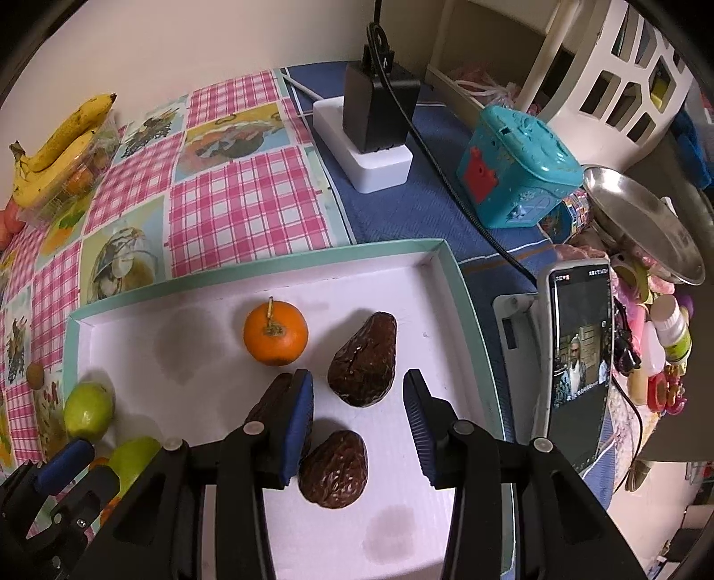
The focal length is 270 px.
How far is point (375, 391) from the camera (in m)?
0.13
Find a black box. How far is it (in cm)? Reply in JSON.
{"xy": [373, 122], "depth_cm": 15.1}
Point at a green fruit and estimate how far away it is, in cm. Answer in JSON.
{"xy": [142, 453], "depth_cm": 10.5}
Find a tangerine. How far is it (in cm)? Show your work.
Pixel: (273, 329)
Edge pixels: (252, 310), (298, 356)
Apparent span = sqrt((298 - 252)^2 + (356 - 310)^2) = 65 px
Actual span ≈ 3.4 cm
Distance = focal length * actual span / apparent span = 270 * 3.4 / 65 = 14.1 cm
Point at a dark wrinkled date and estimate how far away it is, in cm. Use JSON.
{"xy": [333, 474], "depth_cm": 11.0}
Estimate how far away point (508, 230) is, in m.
0.20
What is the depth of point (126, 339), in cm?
14.7
